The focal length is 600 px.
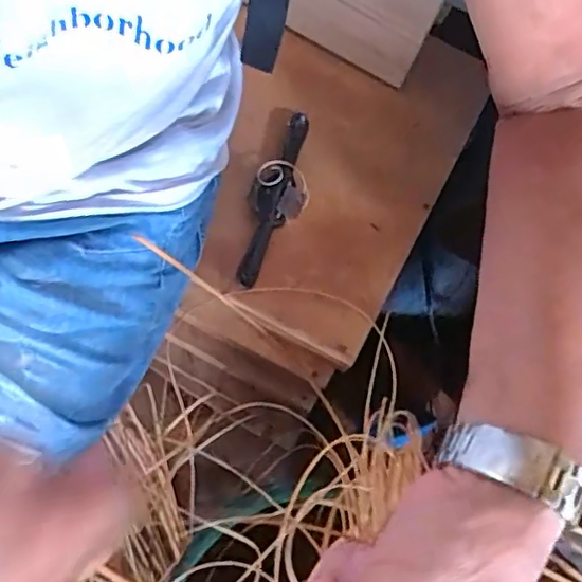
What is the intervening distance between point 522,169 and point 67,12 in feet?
0.84

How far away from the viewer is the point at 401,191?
2.146 feet

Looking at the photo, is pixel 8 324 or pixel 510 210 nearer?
pixel 510 210

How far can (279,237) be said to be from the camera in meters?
0.62

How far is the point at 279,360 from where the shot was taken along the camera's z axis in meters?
0.66

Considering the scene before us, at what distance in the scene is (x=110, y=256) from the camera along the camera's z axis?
1.631ft

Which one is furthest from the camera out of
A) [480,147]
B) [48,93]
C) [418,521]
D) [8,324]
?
[480,147]

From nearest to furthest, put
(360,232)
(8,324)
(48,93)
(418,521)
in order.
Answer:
(418,521) < (48,93) < (8,324) < (360,232)

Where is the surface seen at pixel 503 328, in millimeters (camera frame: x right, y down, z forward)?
(106, 19, 300)

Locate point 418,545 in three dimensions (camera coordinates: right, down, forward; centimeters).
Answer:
(5.1, 10.2, 24.0)

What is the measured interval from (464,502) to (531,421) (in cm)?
4.8

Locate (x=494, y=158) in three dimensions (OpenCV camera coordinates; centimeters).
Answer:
(12.2, -8.0, 36.1)

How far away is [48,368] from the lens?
49.9 centimetres

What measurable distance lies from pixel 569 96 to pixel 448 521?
224 mm

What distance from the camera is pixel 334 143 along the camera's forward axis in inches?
26.04

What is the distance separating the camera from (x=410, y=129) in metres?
0.67

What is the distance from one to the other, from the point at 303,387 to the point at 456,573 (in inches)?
19.34

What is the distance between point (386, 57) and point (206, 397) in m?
0.48

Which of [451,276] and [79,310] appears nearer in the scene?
[79,310]

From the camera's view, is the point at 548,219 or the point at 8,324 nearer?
the point at 548,219

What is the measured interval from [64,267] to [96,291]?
35 millimetres

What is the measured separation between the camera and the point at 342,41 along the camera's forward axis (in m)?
0.66

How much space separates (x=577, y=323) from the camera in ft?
0.91
